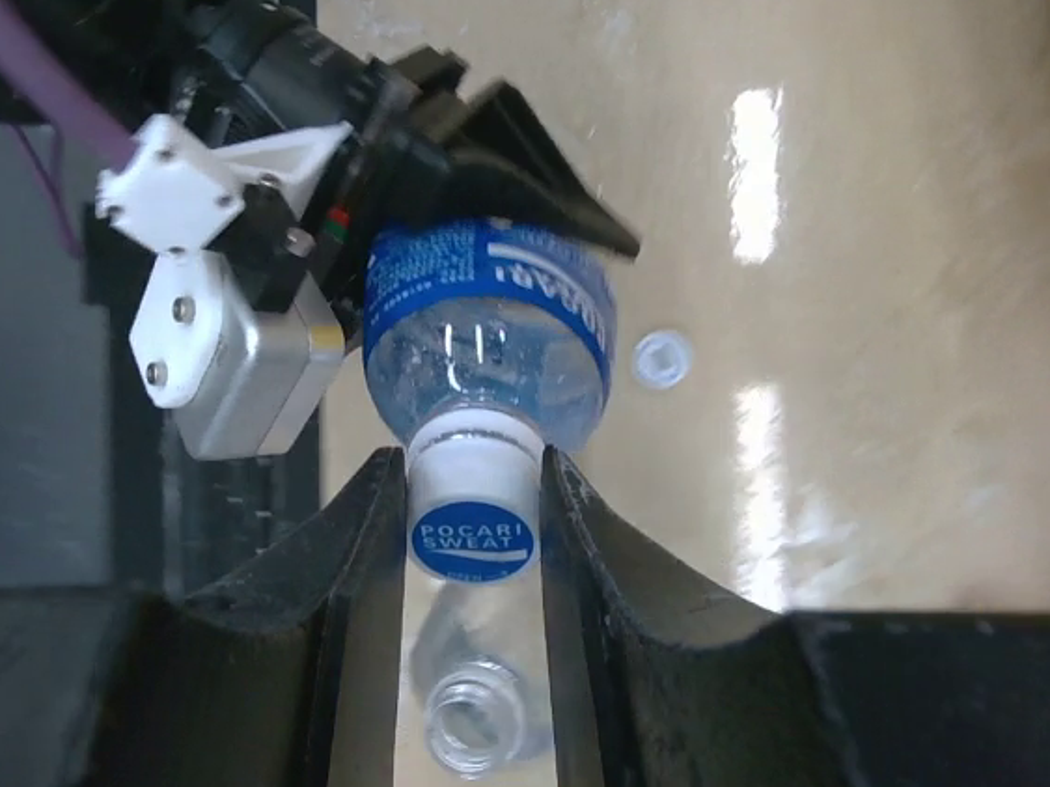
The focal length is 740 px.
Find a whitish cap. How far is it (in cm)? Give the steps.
Position in the image: (663, 358)
Opposite edges: (633, 359), (690, 359)
Size in pixels = 690 - 633 = 57 px
Actual size ≈ 2.9 cm
Distance from the camera = focal length * actual size / size in pixels = 740 * 2.9 / 57 = 37.6 cm
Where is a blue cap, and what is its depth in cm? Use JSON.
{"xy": [472, 543], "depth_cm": 13.4}
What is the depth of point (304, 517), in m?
0.44
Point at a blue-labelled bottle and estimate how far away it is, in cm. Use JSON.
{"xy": [489, 317], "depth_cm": 16.6}
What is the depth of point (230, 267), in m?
0.15
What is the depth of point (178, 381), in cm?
15.8
